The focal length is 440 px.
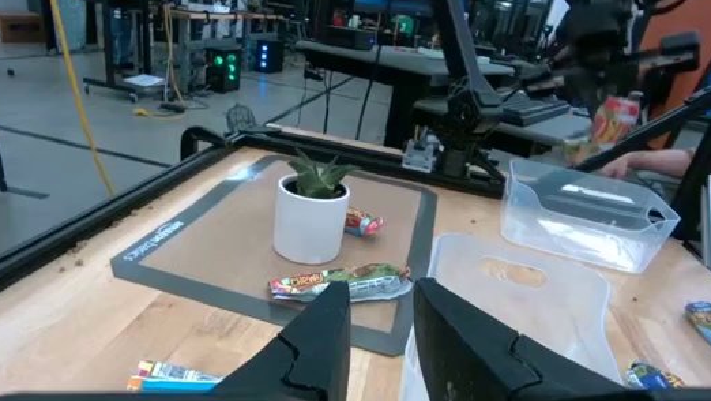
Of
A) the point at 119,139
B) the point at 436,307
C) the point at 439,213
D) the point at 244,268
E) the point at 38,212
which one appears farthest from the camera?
the point at 119,139

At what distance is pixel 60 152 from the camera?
269.8 cm

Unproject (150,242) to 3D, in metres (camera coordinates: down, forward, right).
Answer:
(0.043, 0.447, -0.213)

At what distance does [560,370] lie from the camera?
0.064 m

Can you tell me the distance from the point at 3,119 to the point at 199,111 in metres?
1.400

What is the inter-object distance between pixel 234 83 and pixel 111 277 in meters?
4.323

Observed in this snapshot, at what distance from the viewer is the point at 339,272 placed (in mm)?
421

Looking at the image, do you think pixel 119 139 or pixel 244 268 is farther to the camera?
pixel 119 139

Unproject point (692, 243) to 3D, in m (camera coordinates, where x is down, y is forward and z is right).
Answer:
(0.065, 0.674, 0.504)

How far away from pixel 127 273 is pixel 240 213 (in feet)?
0.556

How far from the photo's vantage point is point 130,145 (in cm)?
293.0

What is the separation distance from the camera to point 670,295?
52.8 cm

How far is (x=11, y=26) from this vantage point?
467.0cm

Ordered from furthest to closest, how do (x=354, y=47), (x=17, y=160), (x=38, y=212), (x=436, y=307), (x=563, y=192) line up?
1. (x=17, y=160)
2. (x=38, y=212)
3. (x=354, y=47)
4. (x=563, y=192)
5. (x=436, y=307)

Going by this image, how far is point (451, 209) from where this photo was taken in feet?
2.188

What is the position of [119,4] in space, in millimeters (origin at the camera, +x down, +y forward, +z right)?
(-1572, 3498, -1903)

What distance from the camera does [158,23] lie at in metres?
3.656

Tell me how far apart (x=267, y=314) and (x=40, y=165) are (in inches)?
109.12

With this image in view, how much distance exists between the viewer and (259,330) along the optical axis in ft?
1.162

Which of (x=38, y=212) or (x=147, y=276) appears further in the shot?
(x=38, y=212)

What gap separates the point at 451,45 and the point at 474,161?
0.628 ft

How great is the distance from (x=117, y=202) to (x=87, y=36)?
519.7cm
